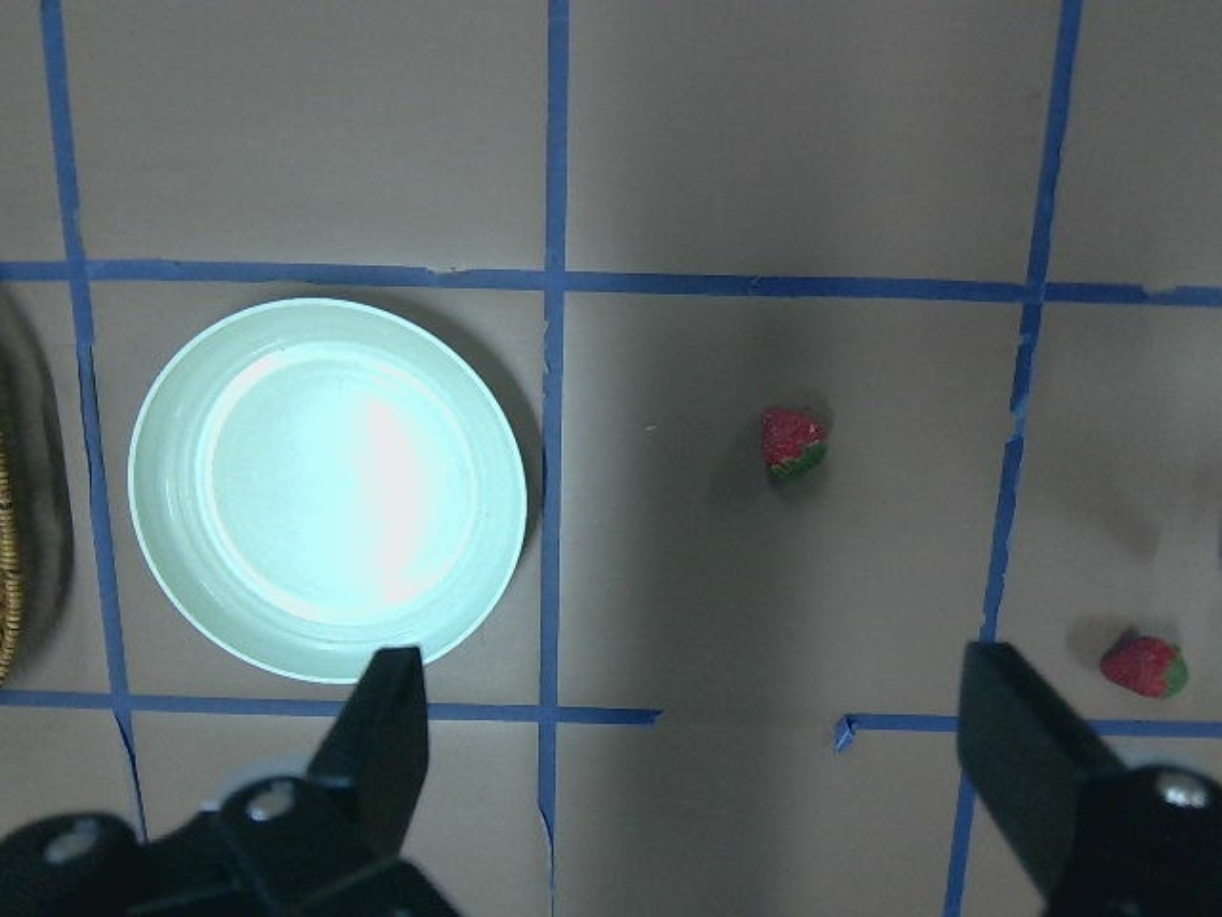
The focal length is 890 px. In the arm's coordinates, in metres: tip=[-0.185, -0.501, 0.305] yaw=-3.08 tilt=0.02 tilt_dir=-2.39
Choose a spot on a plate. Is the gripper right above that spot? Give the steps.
Plate: at (329, 486)
Going straight down, the gripper lands at: (653, 416)
Offset right in the image: about -0.169 m
Offset up in the image: about -0.033 m
Image right, in the arm's axes = (cos(yaw), sin(yaw)) = (cos(-3.08), sin(-3.08)) = (-0.998, -0.062)
Image up, in the arm's axes = (-sin(yaw), cos(yaw)) = (0.062, -0.998)
Move = offset right * image right + offset up * image up = -0.169 * (-0.998, -0.062) + (-0.033) * (0.062, -0.998) = (0.167, 0.043) m
Target = tip + move = (-0.185, -0.501) + (0.167, 0.043) = (-0.018, -0.458) m
Length of the move = sqrt(0.167^2 + 0.043^2) = 0.172 m
Lined up (within 0.02 m)? 0.172 >= 0.02, so no
